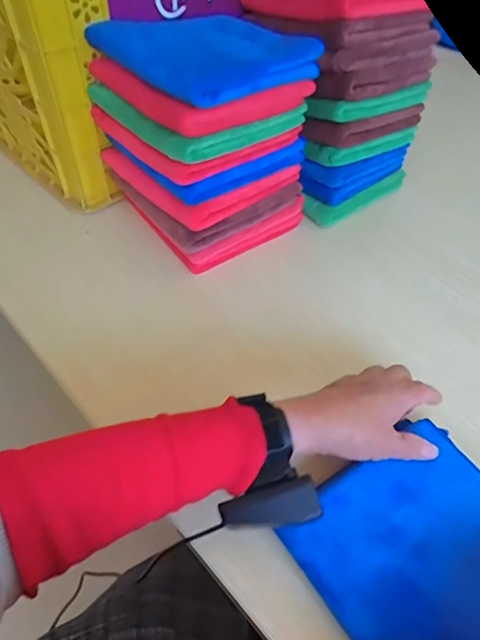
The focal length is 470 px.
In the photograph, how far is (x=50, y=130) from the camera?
57.0 cm

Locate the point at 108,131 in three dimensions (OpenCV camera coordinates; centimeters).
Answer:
(-15.1, -21.6, 53.4)

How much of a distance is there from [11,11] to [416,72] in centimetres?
47.2

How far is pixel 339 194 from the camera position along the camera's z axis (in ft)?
1.998

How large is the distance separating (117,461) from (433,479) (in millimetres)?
253

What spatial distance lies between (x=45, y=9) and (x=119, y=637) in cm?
59.9

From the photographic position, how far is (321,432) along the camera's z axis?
0.340 m

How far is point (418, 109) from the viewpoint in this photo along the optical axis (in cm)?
63.5

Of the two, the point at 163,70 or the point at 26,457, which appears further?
the point at 163,70

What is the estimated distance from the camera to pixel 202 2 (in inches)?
22.73

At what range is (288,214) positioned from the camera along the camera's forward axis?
588mm

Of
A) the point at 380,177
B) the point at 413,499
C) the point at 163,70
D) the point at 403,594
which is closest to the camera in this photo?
the point at 403,594

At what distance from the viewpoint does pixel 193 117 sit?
16.21 inches

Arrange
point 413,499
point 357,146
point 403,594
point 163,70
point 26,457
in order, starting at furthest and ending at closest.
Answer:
point 357,146 → point 163,70 → point 413,499 → point 403,594 → point 26,457

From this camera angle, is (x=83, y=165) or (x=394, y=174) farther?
(x=394, y=174)

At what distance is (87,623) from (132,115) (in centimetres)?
50.3

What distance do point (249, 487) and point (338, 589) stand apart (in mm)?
101

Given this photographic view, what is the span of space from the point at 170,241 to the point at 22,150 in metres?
0.315

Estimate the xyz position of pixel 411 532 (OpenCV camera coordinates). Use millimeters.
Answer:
(132, 163, 358)

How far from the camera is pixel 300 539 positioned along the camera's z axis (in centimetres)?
34.9

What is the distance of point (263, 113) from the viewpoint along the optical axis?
0.467 m

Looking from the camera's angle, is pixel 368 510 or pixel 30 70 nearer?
pixel 368 510

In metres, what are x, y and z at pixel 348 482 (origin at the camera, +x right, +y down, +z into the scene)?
(0.087, 0.131, 0.376)
